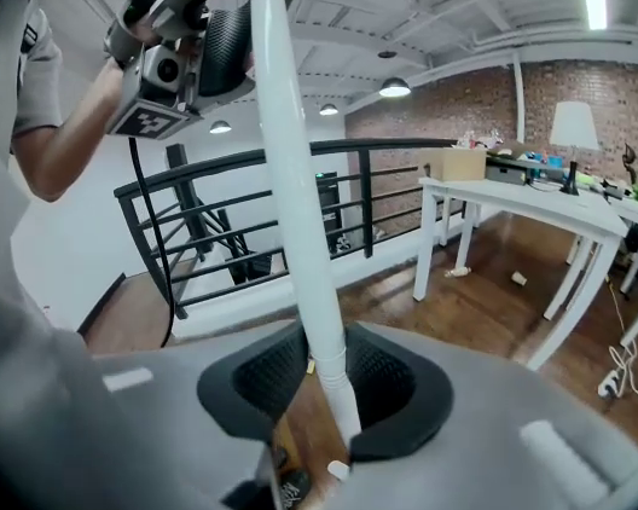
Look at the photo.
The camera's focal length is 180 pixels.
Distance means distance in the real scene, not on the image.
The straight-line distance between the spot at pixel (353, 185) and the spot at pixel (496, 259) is 20.3 ft.
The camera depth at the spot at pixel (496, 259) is 4.0 ft.
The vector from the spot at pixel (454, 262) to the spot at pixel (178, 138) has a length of 22.9 ft.
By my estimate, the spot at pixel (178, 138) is 13.3 ft from the camera.
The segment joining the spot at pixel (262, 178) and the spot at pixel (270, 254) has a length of 17.6 ft.
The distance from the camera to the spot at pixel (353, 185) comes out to 22.0 ft.
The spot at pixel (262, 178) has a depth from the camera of 18.4 ft.
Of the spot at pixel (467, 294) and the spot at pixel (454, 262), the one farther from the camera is the spot at pixel (454, 262).
